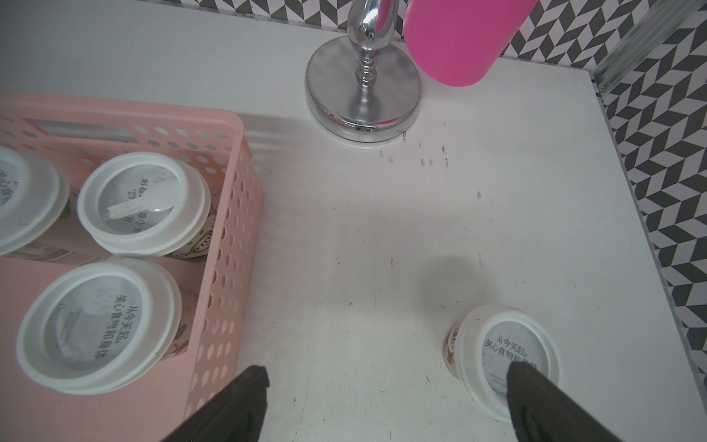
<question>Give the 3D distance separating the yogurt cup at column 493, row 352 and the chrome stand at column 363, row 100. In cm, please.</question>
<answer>27.8</answer>
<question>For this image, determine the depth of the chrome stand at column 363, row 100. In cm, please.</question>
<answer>30.2</answer>
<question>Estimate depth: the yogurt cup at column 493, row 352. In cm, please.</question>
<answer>18.0</answer>
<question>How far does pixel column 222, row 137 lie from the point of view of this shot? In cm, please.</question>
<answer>20.2</answer>
